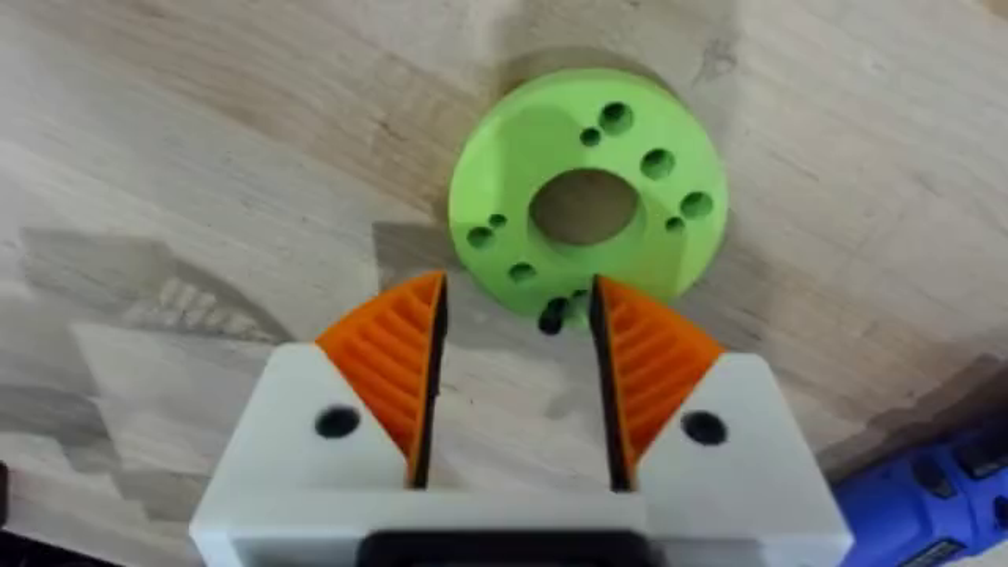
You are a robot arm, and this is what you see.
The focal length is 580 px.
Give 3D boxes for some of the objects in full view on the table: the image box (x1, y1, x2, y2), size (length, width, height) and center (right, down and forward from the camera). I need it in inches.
1. green ring disc: [449, 69, 728, 323]; [3.3, 3.0, 0.8]; [1.0, -1.2, 7.3] in

